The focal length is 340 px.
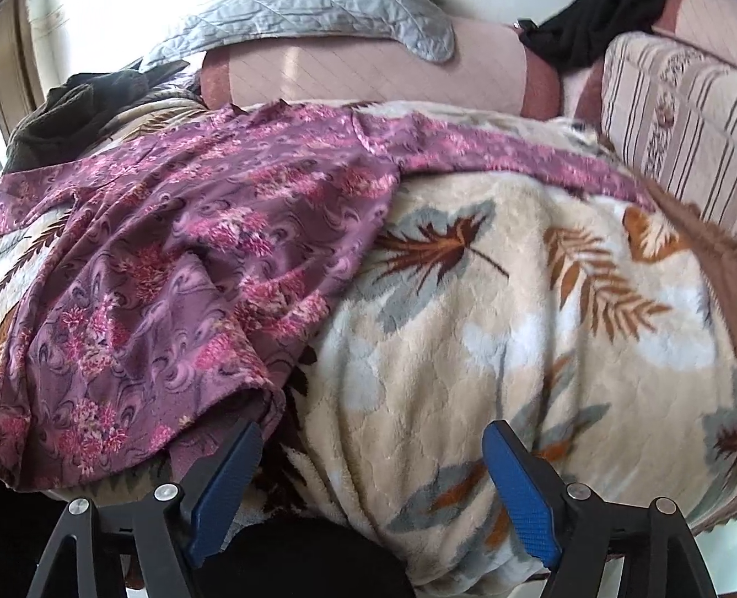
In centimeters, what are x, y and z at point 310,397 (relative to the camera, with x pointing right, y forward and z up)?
(-3.4, 19.0, -5.7)

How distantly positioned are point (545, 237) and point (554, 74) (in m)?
0.624

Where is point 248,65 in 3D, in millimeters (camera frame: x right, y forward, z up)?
(-257, 583, 517)

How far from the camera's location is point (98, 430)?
16.1 cm

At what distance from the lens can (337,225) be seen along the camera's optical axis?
0.900ft

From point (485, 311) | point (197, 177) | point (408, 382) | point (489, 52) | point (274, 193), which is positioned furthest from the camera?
point (489, 52)

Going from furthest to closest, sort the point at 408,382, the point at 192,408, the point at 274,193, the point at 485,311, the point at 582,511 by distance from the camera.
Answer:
1. the point at 274,193
2. the point at 485,311
3. the point at 408,382
4. the point at 192,408
5. the point at 582,511

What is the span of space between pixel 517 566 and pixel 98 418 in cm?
30.0

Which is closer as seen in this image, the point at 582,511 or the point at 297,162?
the point at 582,511

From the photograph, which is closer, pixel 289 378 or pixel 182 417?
pixel 182 417

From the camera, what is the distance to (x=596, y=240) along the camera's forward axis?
0.943ft

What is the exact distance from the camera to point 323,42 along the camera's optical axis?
552 mm

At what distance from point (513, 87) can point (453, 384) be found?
69.8 cm

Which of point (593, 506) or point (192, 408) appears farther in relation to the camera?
point (192, 408)

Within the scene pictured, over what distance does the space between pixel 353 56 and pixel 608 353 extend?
687 mm

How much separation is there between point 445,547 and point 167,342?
21.3cm

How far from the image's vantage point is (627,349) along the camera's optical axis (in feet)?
0.671

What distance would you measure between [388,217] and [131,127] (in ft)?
2.152

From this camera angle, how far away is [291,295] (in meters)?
0.219

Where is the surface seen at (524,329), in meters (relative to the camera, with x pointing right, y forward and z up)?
(0.106, 0.214, -0.019)

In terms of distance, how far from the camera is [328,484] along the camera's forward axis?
0.576 ft

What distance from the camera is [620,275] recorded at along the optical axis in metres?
0.258

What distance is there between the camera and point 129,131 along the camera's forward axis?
524 mm
